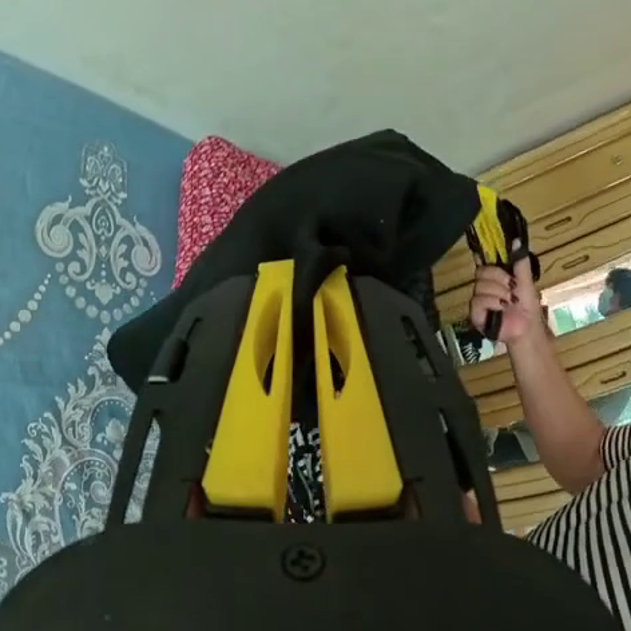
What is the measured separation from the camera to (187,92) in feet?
2.33

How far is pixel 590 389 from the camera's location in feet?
3.33

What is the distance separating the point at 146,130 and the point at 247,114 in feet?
0.81

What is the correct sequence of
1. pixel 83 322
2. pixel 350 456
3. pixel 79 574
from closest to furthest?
1. pixel 79 574
2. pixel 350 456
3. pixel 83 322

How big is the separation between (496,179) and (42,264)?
1.33m

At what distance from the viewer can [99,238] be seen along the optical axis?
1.946 ft

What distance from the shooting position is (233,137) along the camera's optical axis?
0.87 metres

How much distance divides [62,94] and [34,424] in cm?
62.0

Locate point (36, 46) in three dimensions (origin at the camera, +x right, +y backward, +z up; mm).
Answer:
(-538, -474, 504)

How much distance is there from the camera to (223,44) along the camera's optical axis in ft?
2.02

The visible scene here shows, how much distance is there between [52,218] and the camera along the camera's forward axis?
1.716 ft

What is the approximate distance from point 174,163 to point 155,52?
0.26m

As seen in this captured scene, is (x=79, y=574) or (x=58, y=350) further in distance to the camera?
(x=58, y=350)

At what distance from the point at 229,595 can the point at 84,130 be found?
2.671ft

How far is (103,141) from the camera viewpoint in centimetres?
63.3

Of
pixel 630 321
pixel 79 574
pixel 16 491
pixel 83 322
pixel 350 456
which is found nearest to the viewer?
pixel 79 574

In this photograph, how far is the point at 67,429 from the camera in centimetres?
47.1

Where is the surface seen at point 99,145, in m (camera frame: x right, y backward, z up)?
(-0.433, -0.624, 0.334)

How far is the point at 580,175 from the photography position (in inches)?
39.15

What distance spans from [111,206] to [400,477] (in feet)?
2.39

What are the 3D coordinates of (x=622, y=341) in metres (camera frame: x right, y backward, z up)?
(0.979, -0.970, -0.105)

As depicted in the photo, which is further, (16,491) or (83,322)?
(83,322)

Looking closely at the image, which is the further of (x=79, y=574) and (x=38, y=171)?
(x=38, y=171)
